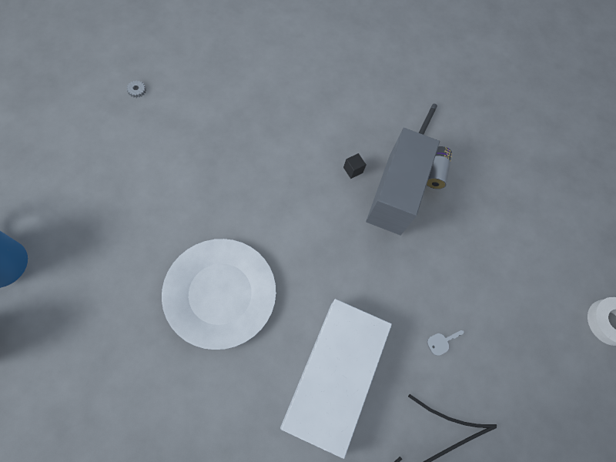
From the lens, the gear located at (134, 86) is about 74.4 cm away.
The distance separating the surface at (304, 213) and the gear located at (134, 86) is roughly 35.5 cm.
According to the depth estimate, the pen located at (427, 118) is 76.8 cm from the camera.
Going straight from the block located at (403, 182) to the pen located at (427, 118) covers 19.2 cm.
